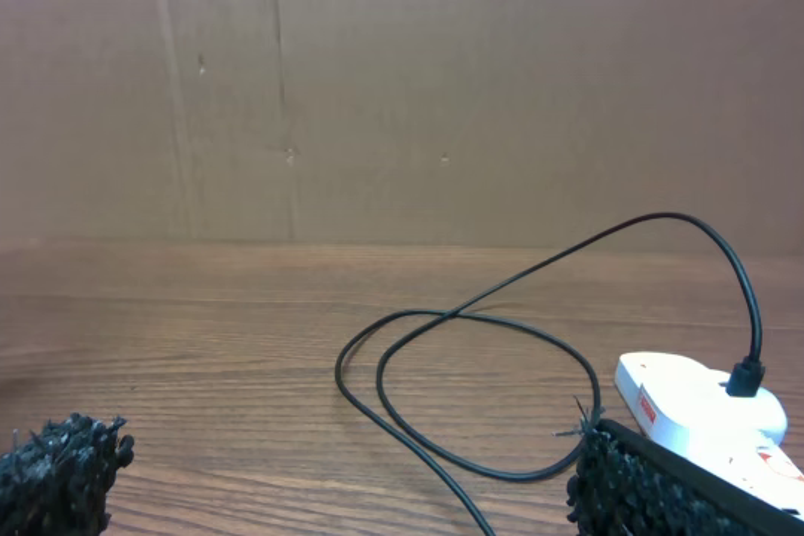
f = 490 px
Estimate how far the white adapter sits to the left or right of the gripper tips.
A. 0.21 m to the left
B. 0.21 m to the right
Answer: B
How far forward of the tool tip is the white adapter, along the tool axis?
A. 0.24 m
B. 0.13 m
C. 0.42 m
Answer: B
